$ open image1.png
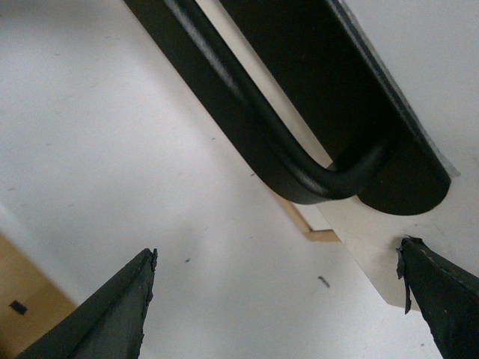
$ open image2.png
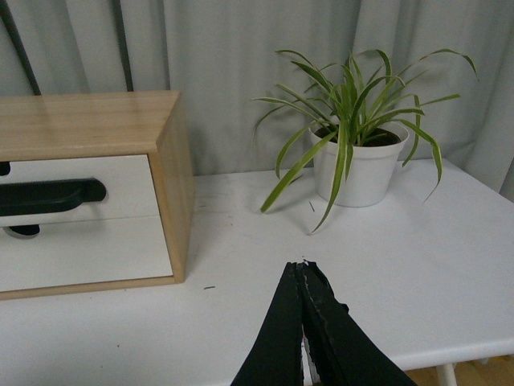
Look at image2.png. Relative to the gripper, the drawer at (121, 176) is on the left.
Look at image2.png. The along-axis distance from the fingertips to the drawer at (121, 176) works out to twenty-four centimetres.
